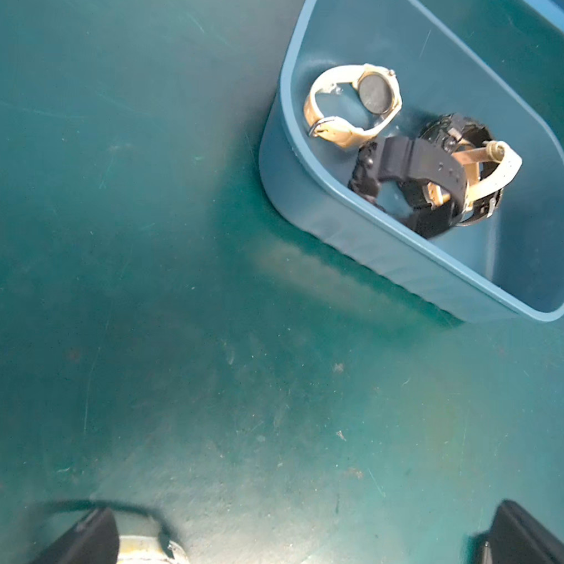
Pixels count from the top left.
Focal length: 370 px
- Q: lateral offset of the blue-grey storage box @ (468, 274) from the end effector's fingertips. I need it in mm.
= right 95
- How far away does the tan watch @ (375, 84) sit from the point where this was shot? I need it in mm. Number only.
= 265
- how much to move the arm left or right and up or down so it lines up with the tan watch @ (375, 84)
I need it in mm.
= right 50 / up 91
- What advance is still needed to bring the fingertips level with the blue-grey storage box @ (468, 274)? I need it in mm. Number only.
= 136
